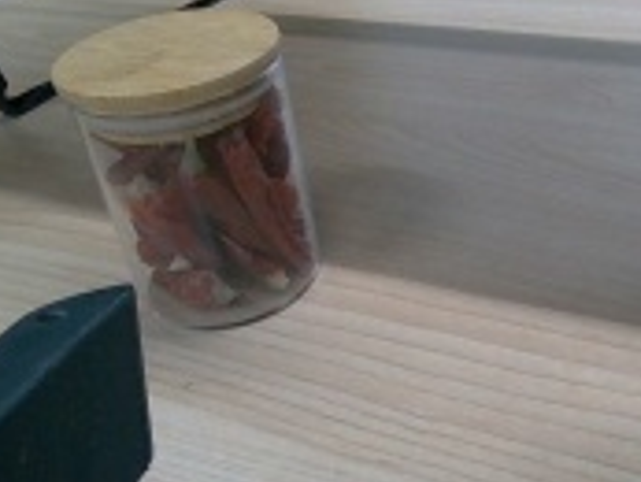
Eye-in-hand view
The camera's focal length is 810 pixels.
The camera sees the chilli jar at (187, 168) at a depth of 24.3cm.
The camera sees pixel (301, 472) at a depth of 21.5cm.
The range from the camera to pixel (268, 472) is 21.7cm.
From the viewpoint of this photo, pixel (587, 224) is 28.8cm away.
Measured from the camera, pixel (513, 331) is 24.7cm away.
